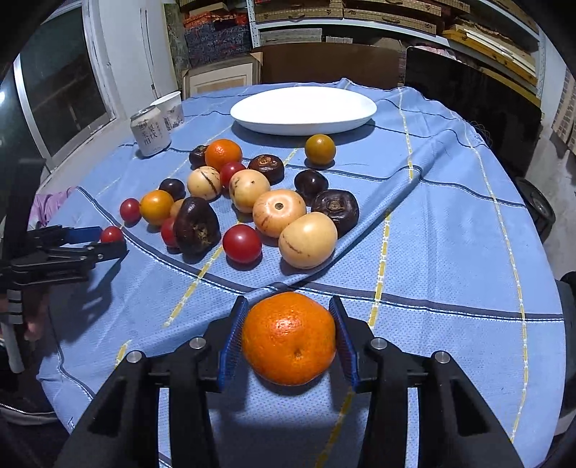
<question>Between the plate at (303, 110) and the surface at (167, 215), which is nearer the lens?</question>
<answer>surface at (167, 215)</answer>
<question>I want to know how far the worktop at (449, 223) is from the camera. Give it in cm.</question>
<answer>18</answer>
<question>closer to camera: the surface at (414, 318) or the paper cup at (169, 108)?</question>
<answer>surface at (414, 318)</answer>
